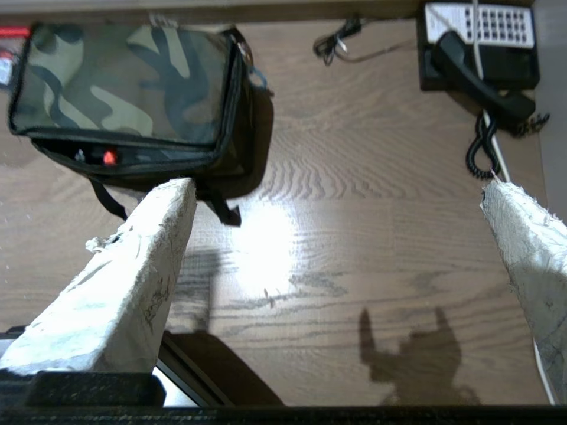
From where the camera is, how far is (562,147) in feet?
1.981

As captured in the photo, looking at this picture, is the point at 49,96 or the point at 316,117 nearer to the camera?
the point at 49,96

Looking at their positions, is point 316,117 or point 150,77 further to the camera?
point 316,117

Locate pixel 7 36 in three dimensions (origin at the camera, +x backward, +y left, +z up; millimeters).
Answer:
(-820, 569, 364)

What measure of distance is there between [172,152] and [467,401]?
604 mm

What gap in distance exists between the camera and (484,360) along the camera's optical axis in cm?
61.4

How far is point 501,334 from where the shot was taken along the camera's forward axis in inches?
24.32

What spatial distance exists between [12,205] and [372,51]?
29.75 inches

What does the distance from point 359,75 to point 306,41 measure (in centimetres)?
13.0

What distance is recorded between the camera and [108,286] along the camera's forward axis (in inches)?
2.88

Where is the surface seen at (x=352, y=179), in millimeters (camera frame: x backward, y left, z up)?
(-696, -128, 61)

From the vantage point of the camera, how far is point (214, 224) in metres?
0.708

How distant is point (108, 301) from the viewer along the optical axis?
0.230 ft

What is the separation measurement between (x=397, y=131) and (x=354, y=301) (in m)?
0.325

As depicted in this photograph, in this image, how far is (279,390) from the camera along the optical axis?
64.2 cm

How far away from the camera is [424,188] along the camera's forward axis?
678mm

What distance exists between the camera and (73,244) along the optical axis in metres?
0.727

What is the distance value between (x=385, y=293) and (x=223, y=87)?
1.402 ft

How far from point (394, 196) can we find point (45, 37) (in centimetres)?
61.4

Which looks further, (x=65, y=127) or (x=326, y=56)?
(x=326, y=56)

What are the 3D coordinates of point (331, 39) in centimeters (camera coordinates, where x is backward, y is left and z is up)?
(-75.0, -9.5, 34.4)
